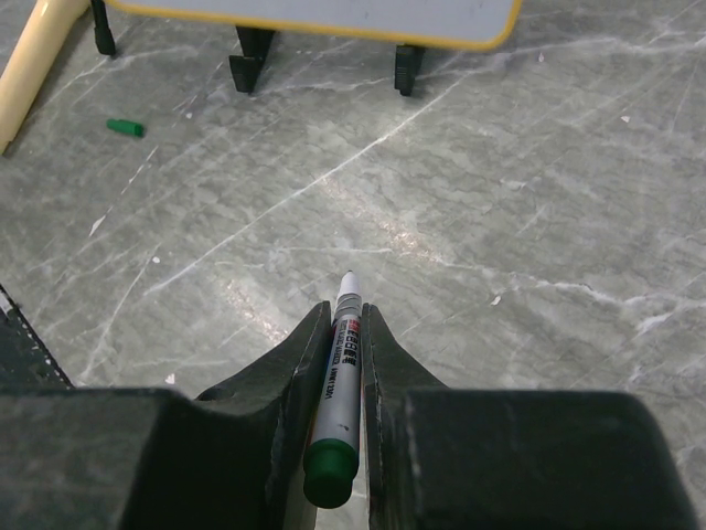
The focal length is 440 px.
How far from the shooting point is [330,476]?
0.079 m

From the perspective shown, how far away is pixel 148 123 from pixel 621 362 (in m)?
0.453

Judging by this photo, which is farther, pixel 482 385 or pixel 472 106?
pixel 472 106

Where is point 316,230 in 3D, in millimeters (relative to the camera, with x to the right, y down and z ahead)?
(-36, -26, 344)

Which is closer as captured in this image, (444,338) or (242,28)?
(444,338)

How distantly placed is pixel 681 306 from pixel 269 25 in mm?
324

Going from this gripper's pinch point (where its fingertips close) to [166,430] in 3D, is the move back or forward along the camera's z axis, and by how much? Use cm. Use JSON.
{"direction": "back", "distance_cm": 11.3}

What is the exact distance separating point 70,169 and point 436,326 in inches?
16.18

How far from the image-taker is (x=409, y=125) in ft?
1.118

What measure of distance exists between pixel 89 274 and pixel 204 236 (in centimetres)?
12.9

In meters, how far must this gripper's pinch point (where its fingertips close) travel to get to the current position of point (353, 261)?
0.181

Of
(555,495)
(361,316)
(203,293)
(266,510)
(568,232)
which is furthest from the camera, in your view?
(203,293)

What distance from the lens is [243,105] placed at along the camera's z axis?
0.396m

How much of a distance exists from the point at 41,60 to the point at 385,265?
18.14 inches

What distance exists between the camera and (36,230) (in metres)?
0.443

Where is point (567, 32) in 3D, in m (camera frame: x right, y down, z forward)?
(0.154, -0.171, 0.319)

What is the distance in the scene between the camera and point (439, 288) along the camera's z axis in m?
0.305

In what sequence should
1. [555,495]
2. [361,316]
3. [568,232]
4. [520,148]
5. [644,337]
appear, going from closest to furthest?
[555,495], [361,316], [644,337], [568,232], [520,148]

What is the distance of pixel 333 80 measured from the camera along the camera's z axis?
0.373m

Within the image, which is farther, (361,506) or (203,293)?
(203,293)

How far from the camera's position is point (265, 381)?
8.4 cm

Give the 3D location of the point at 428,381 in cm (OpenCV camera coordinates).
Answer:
(1.3, 2.3, 8.5)

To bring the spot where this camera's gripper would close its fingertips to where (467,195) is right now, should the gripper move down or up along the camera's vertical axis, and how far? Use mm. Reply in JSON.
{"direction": "up", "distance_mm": 67}

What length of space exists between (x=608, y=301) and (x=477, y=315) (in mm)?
81

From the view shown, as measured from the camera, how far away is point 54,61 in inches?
19.51

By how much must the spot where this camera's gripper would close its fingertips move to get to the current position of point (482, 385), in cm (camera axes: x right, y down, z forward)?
(8.4, 6.2, 13.3)

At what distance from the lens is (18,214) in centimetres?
45.7
